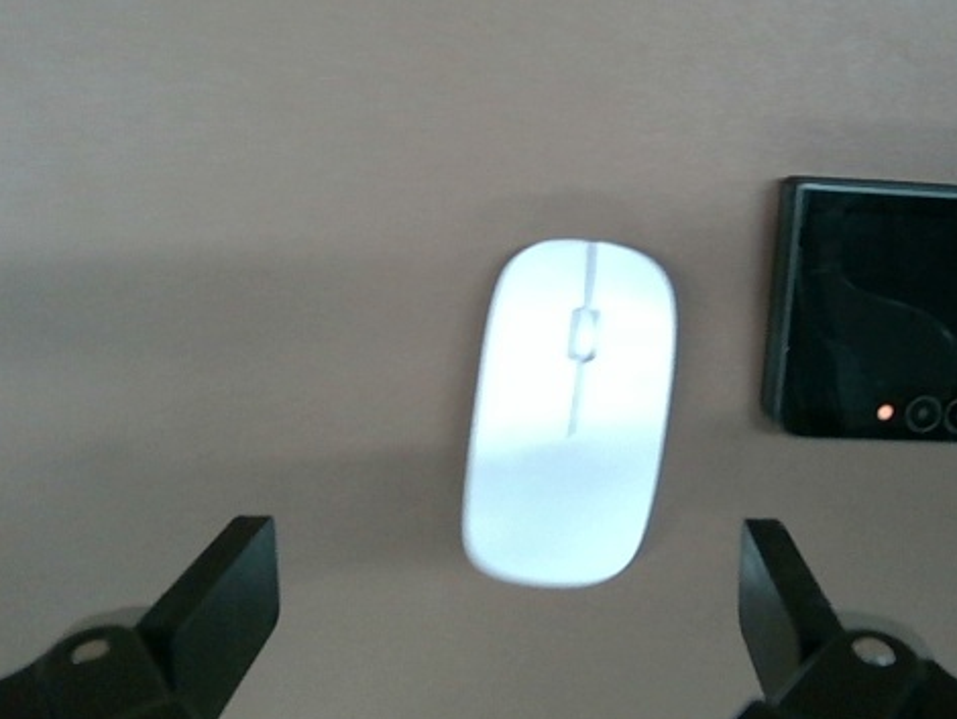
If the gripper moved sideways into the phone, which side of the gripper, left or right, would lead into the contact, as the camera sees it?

right

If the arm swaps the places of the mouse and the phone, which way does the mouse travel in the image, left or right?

right

